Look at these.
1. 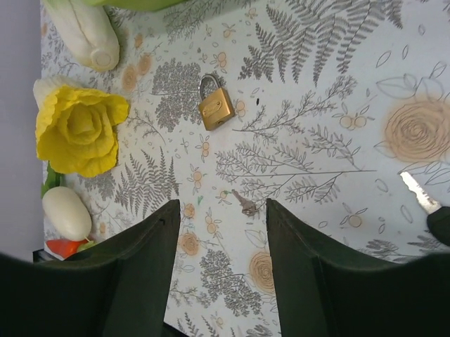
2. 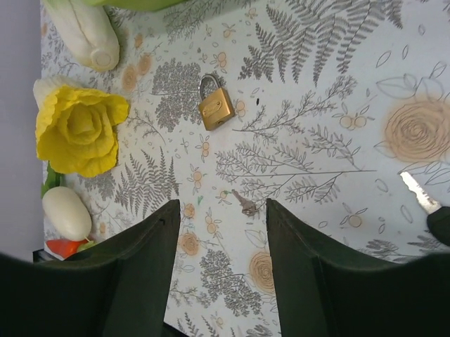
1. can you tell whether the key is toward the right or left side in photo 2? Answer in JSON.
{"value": "right"}
